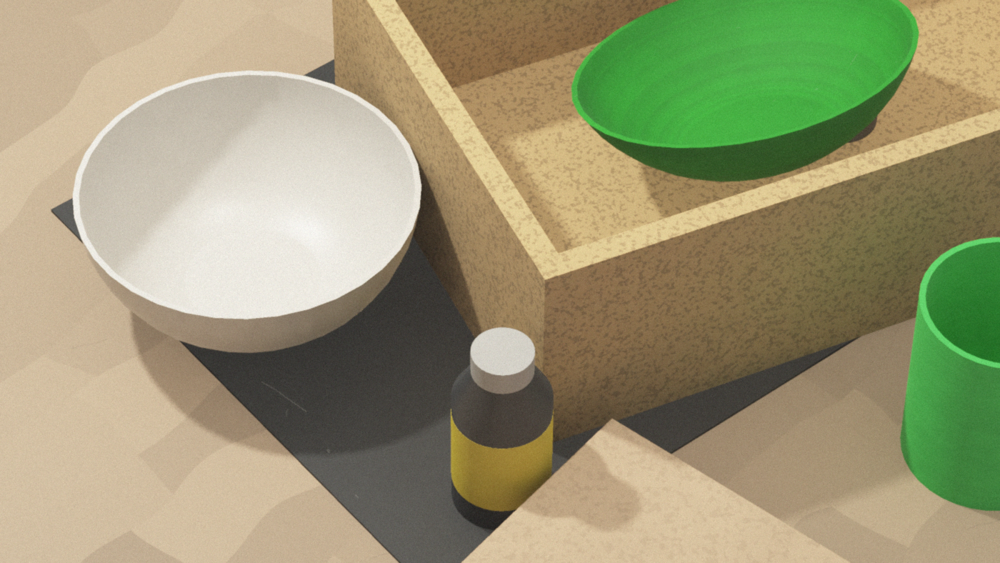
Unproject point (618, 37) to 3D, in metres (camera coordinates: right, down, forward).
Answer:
(0.063, -0.129, 1.915)

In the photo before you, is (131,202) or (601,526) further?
(131,202)

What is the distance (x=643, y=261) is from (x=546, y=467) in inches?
4.32

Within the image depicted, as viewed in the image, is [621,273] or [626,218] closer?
[621,273]

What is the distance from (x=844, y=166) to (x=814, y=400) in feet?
0.42

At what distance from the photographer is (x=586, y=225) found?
187.8cm

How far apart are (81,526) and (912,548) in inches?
15.75

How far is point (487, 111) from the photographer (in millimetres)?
1935

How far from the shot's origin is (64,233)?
6.160 ft

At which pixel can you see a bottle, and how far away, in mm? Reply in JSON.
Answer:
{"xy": [500, 429], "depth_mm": 1689}

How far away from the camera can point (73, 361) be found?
181.7cm

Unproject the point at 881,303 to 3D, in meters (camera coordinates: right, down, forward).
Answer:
(0.192, 0.011, 1.818)

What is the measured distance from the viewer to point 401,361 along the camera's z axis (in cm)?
181.6

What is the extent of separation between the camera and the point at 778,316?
1.79 metres

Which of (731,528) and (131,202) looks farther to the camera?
(131,202)

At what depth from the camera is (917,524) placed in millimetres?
1748

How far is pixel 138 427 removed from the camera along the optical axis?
70.36 inches

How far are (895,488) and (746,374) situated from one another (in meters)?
0.10
